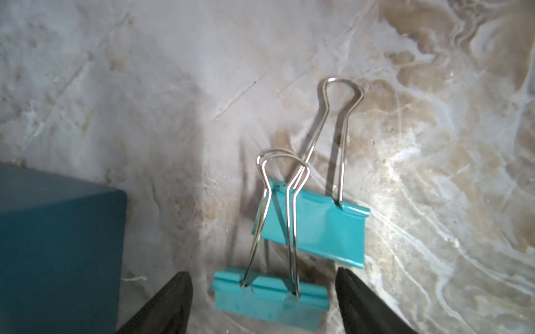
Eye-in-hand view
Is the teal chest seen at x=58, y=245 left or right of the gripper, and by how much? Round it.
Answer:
left: 3 in
